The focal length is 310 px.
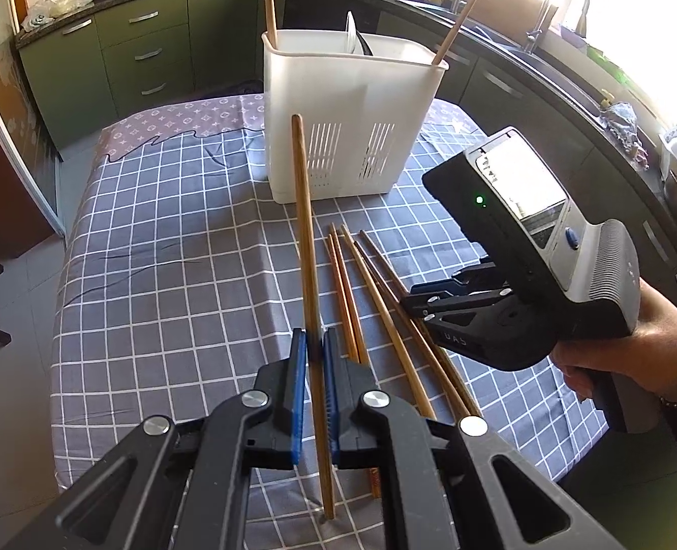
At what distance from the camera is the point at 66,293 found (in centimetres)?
20.8

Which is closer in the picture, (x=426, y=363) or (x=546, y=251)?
(x=546, y=251)

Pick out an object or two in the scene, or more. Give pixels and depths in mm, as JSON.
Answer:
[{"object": "basket", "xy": [345, 128], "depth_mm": 233}, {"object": "chopstick", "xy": [308, 254], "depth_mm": 127}]

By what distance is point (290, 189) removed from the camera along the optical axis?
28.2cm

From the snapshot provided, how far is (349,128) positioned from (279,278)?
5.39 inches

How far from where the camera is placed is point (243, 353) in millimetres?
222

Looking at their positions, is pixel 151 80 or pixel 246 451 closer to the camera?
pixel 246 451

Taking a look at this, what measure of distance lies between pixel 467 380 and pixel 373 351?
8.8cm

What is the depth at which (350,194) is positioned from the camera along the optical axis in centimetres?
31.6

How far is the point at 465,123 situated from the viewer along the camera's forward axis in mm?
466

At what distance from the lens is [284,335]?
0.772ft

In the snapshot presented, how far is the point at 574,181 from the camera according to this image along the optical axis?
636mm

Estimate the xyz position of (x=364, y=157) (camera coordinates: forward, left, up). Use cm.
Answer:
(27.0, -2.5, 10.6)

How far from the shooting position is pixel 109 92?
1.066 m

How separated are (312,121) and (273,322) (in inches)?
6.25

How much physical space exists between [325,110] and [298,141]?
108 mm

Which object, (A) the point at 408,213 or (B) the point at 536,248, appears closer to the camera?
(B) the point at 536,248

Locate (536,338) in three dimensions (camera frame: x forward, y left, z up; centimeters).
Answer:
(11.9, -9.0, -2.9)
